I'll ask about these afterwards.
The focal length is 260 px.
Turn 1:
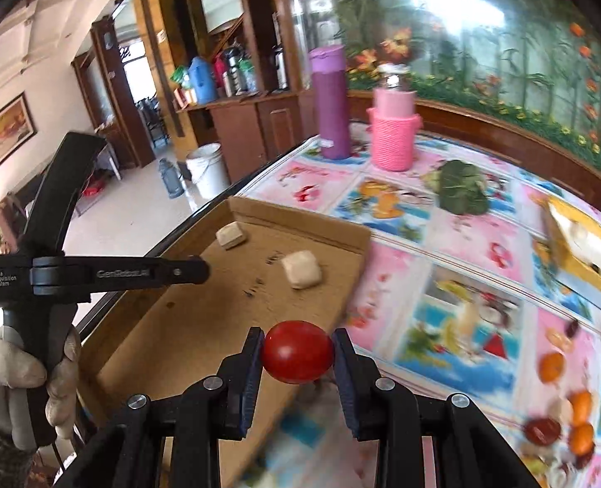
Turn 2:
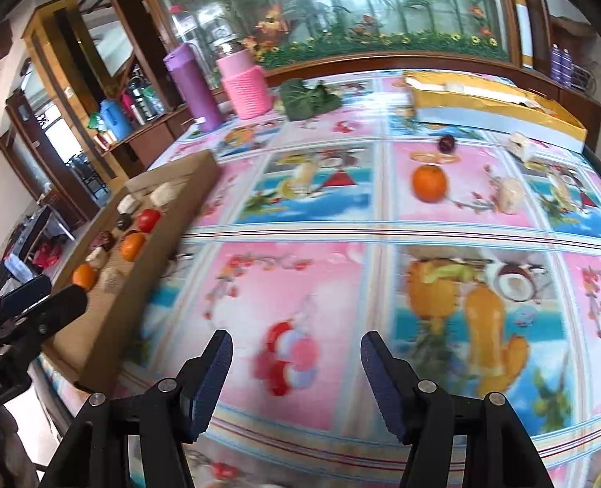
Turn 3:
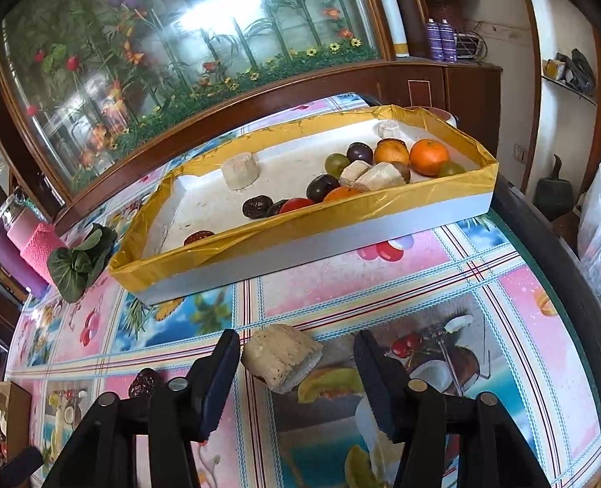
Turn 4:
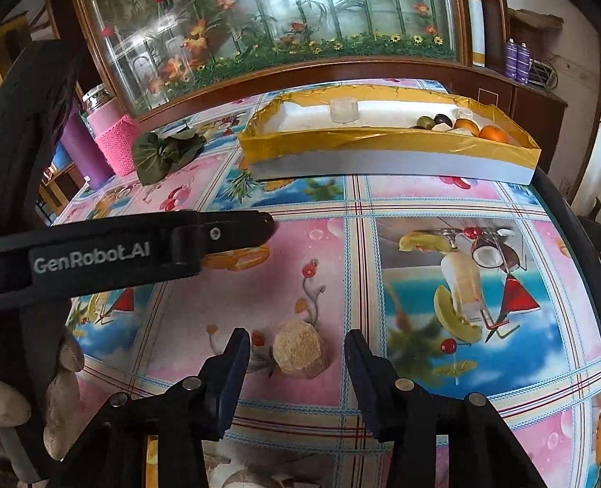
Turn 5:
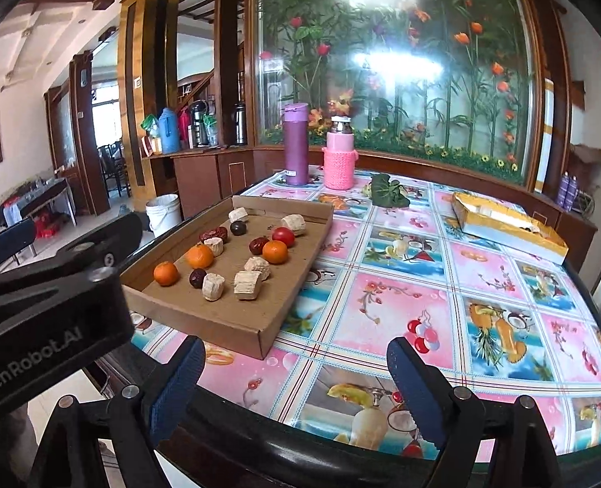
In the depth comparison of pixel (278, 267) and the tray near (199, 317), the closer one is the tray near (199, 317).
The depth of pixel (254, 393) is 176 millimeters.
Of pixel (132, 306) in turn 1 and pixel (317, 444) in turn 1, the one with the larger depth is pixel (132, 306) in turn 1.
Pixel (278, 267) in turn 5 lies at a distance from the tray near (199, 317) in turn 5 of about 146 millimeters.
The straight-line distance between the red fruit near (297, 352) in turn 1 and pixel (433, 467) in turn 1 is 155 millimeters.
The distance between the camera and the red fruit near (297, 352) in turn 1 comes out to 101 millimeters.
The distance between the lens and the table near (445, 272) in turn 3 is 136 millimeters.
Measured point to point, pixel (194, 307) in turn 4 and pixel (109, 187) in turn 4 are 393 millimeters apart.
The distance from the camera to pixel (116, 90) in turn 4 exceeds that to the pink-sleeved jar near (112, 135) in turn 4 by 642 millimeters.
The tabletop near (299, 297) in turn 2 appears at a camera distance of 163 millimeters.
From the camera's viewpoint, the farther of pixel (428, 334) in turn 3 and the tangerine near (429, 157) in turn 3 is the tangerine near (429, 157) in turn 3.
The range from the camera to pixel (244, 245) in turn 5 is 383 millimeters.
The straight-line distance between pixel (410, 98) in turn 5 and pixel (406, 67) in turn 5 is 197 millimeters.
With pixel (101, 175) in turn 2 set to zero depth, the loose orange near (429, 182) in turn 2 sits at -1646 millimeters.
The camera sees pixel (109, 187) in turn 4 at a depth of 376 millimeters.
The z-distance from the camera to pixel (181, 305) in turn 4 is 161 millimeters.
